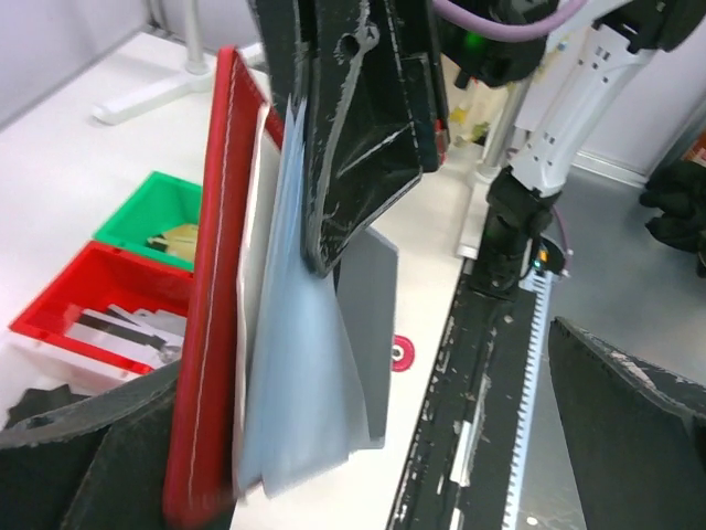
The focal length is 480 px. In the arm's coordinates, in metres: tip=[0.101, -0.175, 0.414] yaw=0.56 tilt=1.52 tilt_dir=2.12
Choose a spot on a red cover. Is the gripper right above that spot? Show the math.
Red cover: pixel (200, 496)
Going straight down, the gripper lands at: (384, 402)
Gap right in the picture ~ -0.045 m
Gap up in the picture ~ -0.053 m
Picture right, in the arm's axes = (cos(yaw), sin(yaw)) = (cos(0.56), sin(0.56)) = (0.847, 0.531)
Picture up, in the arm's axes = (-sin(yaw), cos(yaw)) = (-0.531, 0.847)
Move = gap right * picture right + gap up * picture up = -0.045 * (0.847, 0.531) + (-0.053) * (-0.531, 0.847) = (-0.010, -0.069) m
New position = tip + move = (0.101, -0.175) + (-0.010, -0.069) = (0.091, -0.244) m
Distance to move = sqrt((-0.010)**2 + (-0.069)**2) = 0.070 m
Lined up (within 0.02 m)? 0.070 >= 0.02, so no
